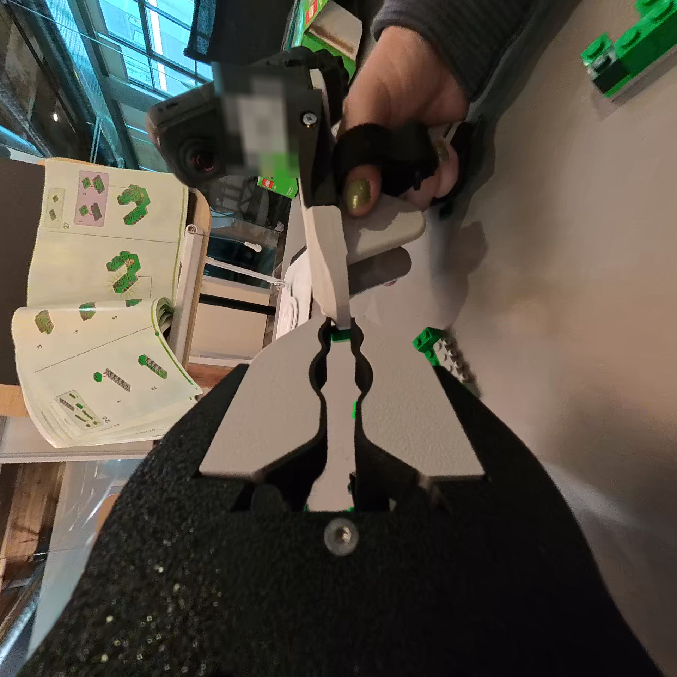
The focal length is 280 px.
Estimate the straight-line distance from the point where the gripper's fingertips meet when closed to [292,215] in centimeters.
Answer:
52.5

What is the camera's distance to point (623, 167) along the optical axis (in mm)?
111

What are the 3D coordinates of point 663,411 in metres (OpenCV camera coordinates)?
(0.106, 0.024, 0.093)

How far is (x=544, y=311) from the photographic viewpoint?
12.9cm

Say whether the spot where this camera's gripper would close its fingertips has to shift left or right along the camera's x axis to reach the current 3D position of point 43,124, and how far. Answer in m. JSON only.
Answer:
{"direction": "left", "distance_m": 3.577}

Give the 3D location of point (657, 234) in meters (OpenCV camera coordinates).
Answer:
(0.112, -0.037, 0.100)

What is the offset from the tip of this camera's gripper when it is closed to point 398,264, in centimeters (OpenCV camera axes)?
(3.7, -3.6, 3.0)

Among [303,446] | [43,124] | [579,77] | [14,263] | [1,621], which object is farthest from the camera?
[43,124]

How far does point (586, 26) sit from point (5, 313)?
581mm

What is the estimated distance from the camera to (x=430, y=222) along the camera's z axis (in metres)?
0.21

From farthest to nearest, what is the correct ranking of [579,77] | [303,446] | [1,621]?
[1,621], [579,77], [303,446]

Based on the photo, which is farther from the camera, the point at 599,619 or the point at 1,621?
the point at 1,621

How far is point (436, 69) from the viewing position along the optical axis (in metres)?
0.15

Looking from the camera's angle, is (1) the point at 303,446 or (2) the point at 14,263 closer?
(1) the point at 303,446

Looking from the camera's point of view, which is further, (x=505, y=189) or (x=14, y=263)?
(x=14, y=263)

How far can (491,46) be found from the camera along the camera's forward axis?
0.469 ft

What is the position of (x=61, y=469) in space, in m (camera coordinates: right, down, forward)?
(-3.038, 1.440, 3.115)

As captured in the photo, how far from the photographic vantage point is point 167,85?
4.69 metres

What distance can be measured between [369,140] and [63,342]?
39.1 centimetres

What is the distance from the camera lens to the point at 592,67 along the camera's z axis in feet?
0.36

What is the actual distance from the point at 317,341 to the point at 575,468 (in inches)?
4.41

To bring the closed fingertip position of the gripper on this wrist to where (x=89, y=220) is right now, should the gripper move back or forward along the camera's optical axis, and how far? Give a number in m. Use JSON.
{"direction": "forward", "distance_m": 0.230}

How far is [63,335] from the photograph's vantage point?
322 millimetres

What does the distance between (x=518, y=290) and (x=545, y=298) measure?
0.046 feet

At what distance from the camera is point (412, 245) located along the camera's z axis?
223mm

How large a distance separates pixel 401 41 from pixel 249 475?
0.654 ft

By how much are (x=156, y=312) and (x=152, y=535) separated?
31.9 cm
